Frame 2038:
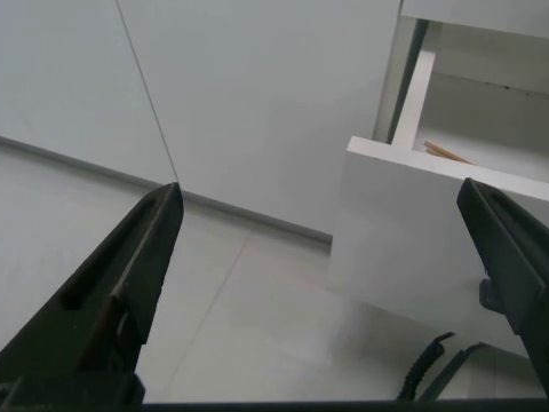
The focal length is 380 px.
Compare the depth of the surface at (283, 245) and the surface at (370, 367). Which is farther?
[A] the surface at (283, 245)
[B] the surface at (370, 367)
A
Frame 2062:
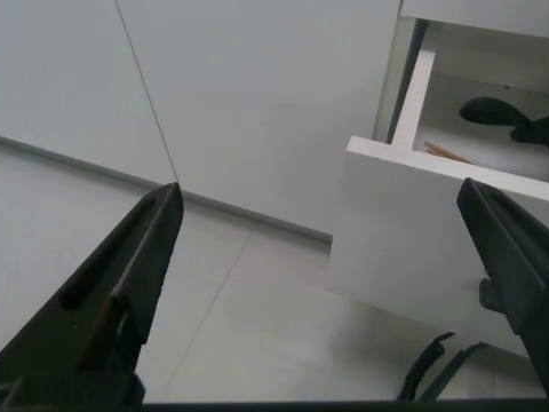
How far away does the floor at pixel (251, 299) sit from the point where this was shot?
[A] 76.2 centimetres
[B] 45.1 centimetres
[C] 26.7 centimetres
A
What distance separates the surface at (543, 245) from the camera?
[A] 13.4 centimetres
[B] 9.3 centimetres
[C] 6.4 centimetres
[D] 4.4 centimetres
B
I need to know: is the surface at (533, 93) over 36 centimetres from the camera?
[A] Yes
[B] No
A
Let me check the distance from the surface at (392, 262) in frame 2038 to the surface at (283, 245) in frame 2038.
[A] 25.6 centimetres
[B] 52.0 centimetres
B
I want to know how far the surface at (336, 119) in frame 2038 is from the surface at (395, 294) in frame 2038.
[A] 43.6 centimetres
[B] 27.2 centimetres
B
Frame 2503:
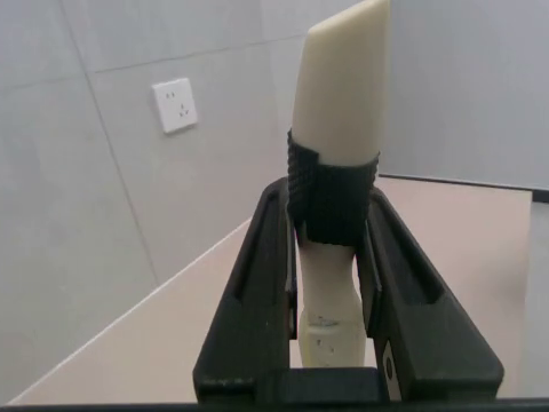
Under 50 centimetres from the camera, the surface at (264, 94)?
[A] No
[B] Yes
A
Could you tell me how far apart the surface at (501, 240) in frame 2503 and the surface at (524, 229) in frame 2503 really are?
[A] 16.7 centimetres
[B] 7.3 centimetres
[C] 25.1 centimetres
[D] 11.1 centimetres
B
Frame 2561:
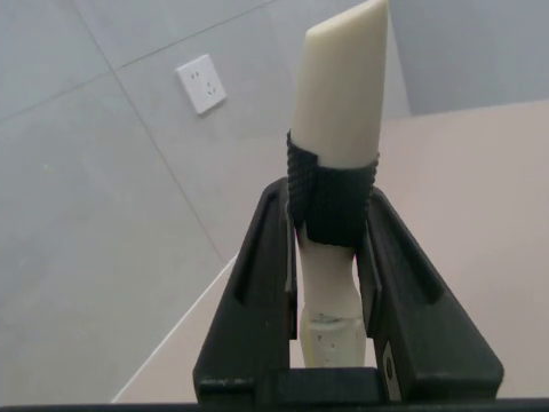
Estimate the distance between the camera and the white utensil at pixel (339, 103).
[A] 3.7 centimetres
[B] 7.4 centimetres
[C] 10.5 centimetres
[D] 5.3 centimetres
B
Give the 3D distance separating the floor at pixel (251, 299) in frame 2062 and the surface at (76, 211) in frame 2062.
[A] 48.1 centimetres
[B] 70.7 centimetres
A
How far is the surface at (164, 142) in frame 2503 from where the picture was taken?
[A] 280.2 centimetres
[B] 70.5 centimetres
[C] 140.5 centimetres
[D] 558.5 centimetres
B
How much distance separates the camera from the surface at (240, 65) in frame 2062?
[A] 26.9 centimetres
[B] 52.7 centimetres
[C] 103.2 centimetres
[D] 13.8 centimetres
B
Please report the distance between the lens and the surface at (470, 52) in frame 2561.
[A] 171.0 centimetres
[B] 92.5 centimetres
A
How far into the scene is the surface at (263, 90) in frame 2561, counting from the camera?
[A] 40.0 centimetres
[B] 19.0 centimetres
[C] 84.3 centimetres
C
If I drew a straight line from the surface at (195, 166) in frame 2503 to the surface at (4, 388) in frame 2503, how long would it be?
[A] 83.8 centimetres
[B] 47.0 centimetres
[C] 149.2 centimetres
B
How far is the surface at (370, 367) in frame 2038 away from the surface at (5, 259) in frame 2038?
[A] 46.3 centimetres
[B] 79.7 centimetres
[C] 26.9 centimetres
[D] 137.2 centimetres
B
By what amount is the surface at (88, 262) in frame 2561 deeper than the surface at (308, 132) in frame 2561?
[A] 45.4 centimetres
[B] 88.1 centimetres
A
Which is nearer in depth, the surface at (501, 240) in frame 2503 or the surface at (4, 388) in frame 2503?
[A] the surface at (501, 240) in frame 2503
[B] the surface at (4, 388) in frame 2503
B
